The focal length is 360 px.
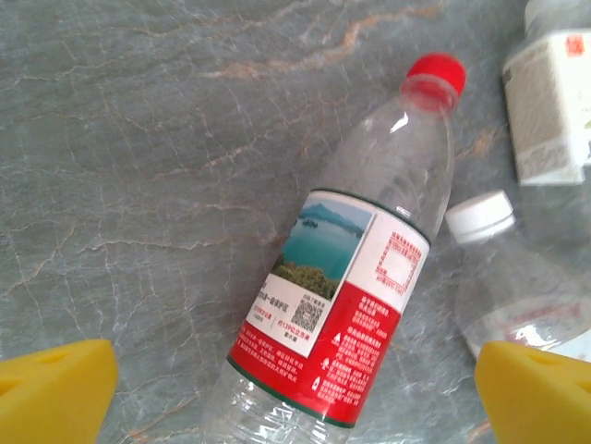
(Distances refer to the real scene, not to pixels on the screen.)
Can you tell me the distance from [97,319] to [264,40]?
0.612 feet

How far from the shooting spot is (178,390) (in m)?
0.19

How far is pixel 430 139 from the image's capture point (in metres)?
0.18

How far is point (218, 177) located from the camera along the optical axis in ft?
0.68

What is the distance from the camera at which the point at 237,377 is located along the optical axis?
152mm

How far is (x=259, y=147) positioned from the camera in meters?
0.21

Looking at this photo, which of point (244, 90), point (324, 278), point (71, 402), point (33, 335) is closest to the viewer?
point (71, 402)

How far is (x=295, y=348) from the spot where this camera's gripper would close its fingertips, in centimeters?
5.5

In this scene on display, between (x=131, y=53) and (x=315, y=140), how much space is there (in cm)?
11.7

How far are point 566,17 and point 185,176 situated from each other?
0.25m

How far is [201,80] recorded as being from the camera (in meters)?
0.21

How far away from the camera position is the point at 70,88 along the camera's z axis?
19.8cm

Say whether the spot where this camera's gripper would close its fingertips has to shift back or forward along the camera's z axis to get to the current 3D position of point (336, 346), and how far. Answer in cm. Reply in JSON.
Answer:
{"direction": "forward", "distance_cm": 5.4}

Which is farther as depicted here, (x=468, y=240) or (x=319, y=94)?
(x=319, y=94)

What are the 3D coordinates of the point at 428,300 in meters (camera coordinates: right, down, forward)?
(0.084, 0.047, 0.222)

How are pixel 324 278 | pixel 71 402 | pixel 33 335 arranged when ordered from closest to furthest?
1. pixel 71 402
2. pixel 324 278
3. pixel 33 335

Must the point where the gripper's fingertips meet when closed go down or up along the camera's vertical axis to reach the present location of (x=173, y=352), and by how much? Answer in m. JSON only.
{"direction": "down", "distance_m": 0.034}

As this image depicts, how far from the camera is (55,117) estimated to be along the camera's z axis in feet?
0.64

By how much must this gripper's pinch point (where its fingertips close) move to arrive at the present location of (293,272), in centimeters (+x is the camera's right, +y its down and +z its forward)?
(0.0, -1.3, 6.7)

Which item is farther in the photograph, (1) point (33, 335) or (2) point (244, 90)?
(2) point (244, 90)

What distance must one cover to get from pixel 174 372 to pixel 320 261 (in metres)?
0.10

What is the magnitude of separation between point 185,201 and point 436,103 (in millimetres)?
146

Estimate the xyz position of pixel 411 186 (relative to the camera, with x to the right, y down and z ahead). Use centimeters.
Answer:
(5.5, -1.7, 16.6)

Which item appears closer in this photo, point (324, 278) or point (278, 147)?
point (324, 278)

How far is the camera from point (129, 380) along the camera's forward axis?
0.18 m

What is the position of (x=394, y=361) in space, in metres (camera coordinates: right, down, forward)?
(0.061, 0.081, 0.213)

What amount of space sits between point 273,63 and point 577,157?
0.18m
